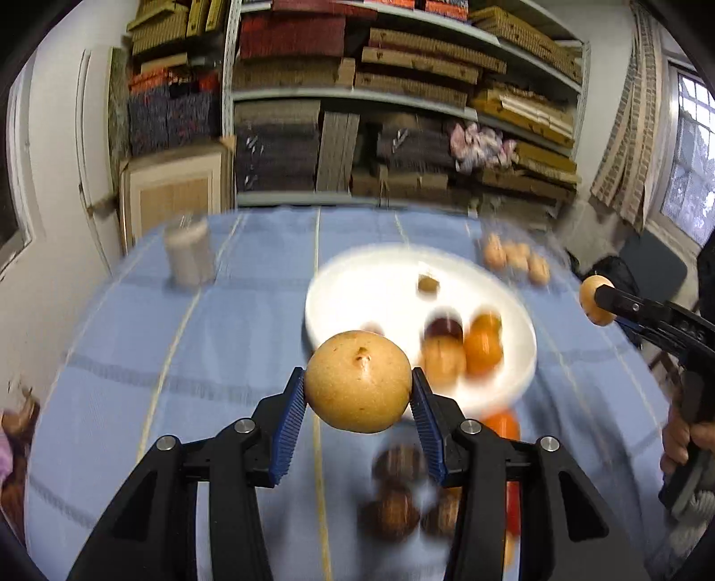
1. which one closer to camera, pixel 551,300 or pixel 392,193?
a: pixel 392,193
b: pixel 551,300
b
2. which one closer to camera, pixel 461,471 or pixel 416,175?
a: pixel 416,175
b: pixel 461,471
b
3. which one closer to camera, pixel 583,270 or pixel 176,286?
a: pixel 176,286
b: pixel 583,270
a
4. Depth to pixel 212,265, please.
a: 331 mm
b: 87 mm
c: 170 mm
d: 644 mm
a
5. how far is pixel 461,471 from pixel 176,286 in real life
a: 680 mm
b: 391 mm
b
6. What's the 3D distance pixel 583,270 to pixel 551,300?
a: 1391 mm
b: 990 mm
a
